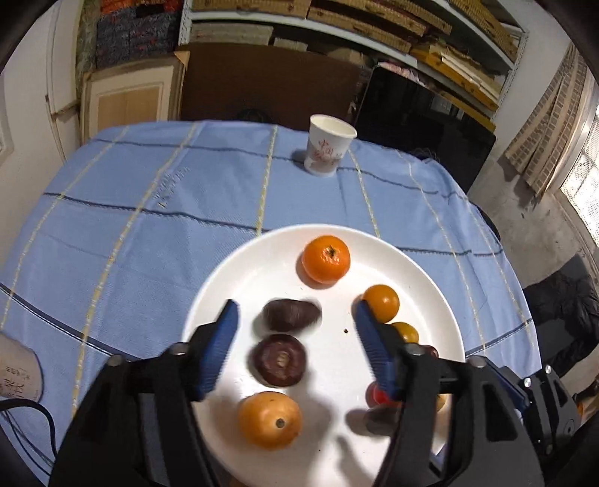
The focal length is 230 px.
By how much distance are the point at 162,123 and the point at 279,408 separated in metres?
0.51

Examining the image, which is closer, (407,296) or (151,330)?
(151,330)

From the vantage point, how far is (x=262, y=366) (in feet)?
0.46

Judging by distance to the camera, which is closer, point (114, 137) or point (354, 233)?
point (354, 233)

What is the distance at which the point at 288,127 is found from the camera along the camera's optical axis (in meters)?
1.04

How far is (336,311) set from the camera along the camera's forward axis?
0.21 meters

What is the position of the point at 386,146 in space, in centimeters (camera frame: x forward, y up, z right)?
(107.3, 53.4, 48.2)

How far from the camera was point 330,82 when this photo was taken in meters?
0.89

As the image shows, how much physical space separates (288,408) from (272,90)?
114.6 centimetres

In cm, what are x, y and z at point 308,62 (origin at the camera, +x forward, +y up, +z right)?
(81.3, 85.0, 5.8)

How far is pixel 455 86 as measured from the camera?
0.83 m

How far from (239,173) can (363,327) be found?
281 millimetres

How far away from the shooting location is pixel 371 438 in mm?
135

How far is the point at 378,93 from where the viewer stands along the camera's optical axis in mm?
865

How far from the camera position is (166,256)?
20.5 centimetres

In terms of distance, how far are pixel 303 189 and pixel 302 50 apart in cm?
98.5

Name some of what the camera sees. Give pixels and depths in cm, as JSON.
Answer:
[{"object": "paper cup", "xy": [328, 150], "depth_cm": 31.0}, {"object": "orange round fruit", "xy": [270, 419], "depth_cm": 11.1}, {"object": "white plate", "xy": [233, 284], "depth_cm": 17.6}, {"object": "tangerine", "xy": [325, 259], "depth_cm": 19.7}]

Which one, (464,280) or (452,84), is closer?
(464,280)
